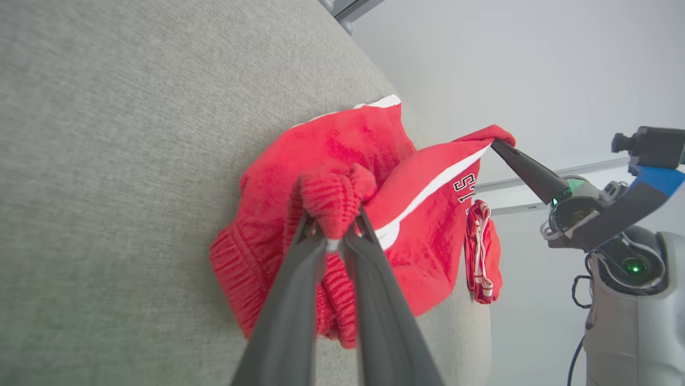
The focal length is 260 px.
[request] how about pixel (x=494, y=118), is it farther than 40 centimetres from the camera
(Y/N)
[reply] Y
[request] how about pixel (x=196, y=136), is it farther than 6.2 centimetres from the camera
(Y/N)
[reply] Y
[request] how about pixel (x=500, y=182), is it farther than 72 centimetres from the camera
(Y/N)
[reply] Y
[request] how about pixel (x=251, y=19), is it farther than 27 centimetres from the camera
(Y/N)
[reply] N
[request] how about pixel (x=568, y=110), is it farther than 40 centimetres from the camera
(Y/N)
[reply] Y
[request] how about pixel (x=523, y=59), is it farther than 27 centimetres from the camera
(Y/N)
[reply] Y
